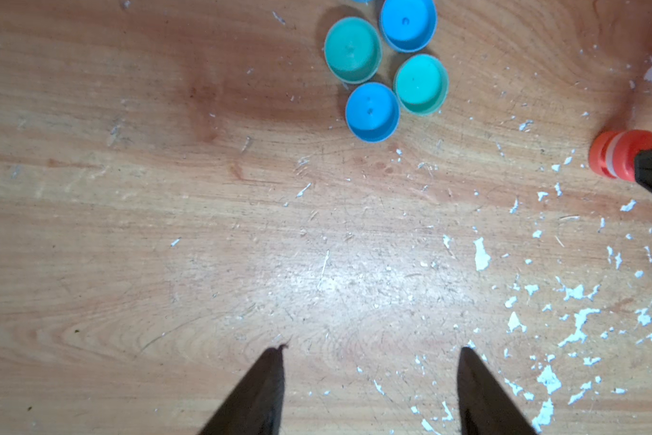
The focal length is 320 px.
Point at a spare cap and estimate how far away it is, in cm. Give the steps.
Location: (403, 18)
Opposite edges: (379, 18), (437, 18)
Apparent size = 437 - 379 = 58 px
Actual size ~ 2.7 cm
Distance from the camera = focal length * actual size / apparent size = 320 * 2.7 / 58 = 14.9 cm
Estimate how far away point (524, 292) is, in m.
0.204
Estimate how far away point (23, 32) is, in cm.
12.9
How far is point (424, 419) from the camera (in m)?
0.212
